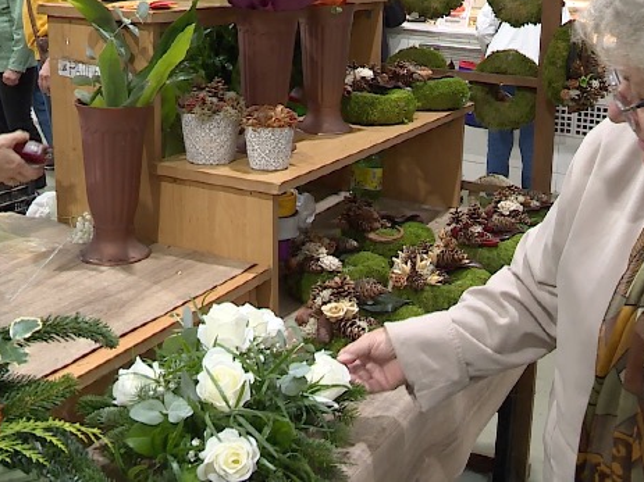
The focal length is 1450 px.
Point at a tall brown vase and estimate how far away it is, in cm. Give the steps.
Position in the image: (113, 181)
Endpoints: (113, 109), (114, 264)
Span in pixels = √((114 − 113)² + (264 − 109)²) = 155 px
Physical span ≈ 26.6 cm
Depth = focal length × physical span ÷ span in pixels = 1450 × 26.6 ÷ 155 = 248.8 cm
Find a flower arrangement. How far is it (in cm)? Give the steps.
Position in the image: (213, 100)
Endpoints: (178, 100), (244, 103)
Span in pixels = √((244 − 178)² + (103 − 100)²) = 66 px
Physical span ≈ 11.7 cm
Depth = focal length × physical span ÷ span in pixels = 1450 × 11.7 ÷ 66 = 257.0 cm
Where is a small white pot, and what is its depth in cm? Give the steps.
Position in the image: (209, 139)
Endpoints: (181, 128), (235, 147)
Span in pixels = √((235 − 181)² + (147 − 128)²) = 57 px
Physical span ≈ 10.3 cm
Depth = focal length × physical span ÷ span in pixels = 1450 × 10.3 ÷ 57 = 262.0 cm
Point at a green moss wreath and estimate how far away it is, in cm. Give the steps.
Position in the image: (515, 103)
Endpoints: (500, 128), (512, 50)
Span in pixels = √((512 − 500)² + (128 − 50)²) = 79 px
Physical span ≈ 19.8 cm
Depth = focal length × physical span ÷ span in pixels = 1450 × 19.8 ÷ 79 = 363.4 cm
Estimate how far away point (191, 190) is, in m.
2.60
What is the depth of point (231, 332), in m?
2.12
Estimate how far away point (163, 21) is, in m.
2.53
